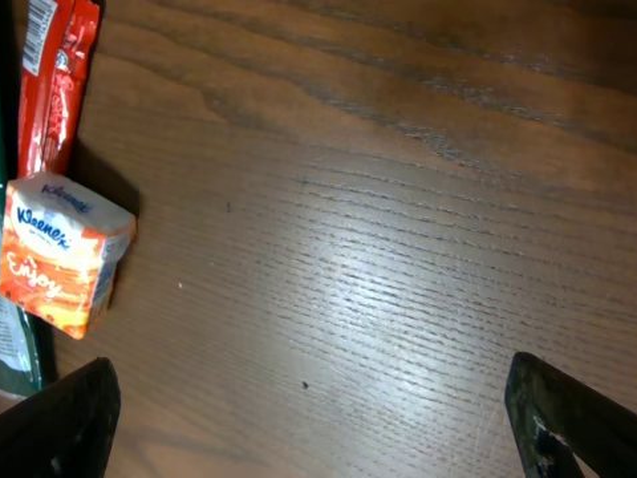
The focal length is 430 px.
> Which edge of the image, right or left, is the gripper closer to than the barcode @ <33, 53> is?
right
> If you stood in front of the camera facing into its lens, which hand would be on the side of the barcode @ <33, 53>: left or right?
right
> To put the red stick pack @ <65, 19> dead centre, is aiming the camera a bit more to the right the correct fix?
no
